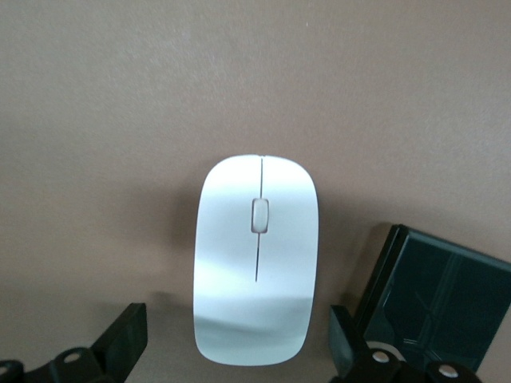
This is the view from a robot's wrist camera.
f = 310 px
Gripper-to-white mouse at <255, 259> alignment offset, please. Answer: 0.01 meters to the right, then 0.03 meters up
